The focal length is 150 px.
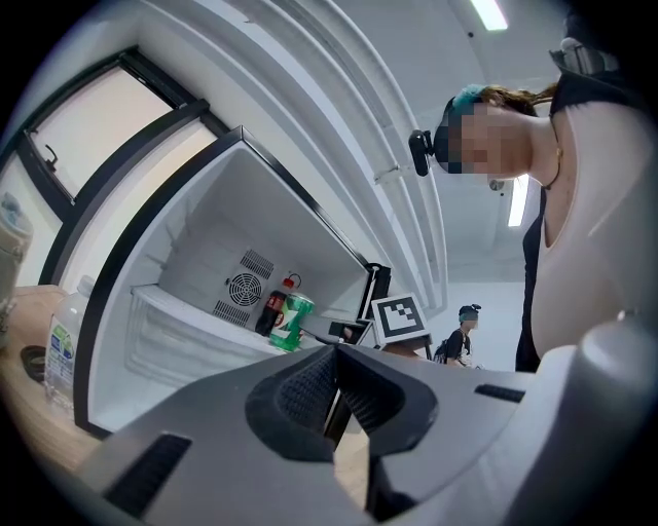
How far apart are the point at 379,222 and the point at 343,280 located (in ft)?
3.532

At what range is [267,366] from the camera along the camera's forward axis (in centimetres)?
7.3

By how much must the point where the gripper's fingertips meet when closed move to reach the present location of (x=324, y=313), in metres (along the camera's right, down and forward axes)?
(-0.024, 0.076, 0.281)

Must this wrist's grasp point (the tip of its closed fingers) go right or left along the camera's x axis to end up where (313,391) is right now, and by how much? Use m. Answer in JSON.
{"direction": "left", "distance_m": 0.018}

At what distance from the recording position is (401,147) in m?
0.723

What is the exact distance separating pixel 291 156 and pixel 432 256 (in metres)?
1.582

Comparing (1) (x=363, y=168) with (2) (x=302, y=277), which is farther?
(1) (x=363, y=168)

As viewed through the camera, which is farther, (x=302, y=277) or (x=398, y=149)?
(x=398, y=149)

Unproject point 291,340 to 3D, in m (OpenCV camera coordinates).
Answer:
(-0.074, 0.145, 0.271)

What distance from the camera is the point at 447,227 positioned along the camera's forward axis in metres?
2.357

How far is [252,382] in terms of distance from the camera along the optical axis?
5.6cm

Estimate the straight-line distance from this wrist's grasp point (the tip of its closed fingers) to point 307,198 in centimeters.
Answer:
22.7

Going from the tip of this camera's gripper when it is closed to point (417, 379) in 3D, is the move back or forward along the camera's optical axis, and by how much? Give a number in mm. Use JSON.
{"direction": "back", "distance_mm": 54}

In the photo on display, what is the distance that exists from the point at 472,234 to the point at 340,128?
2.933 metres

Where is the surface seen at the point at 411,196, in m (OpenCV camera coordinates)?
(0.615, -0.513, 1.044)

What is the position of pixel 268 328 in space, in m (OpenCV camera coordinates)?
(-0.149, 0.155, 0.345)

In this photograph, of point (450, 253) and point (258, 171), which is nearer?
point (258, 171)

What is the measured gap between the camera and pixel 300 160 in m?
0.771

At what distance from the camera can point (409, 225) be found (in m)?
1.182

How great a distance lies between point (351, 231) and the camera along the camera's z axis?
118.6 cm

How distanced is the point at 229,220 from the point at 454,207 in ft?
9.430

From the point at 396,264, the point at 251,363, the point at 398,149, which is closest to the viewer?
the point at 251,363

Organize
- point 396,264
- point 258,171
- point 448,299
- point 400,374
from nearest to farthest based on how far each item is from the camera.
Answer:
point 400,374 < point 258,171 < point 396,264 < point 448,299

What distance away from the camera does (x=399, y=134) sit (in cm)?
64.0

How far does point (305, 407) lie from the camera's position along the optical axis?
0.219 ft

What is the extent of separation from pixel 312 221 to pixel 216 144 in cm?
19.2

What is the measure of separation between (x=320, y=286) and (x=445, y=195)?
8.308 ft
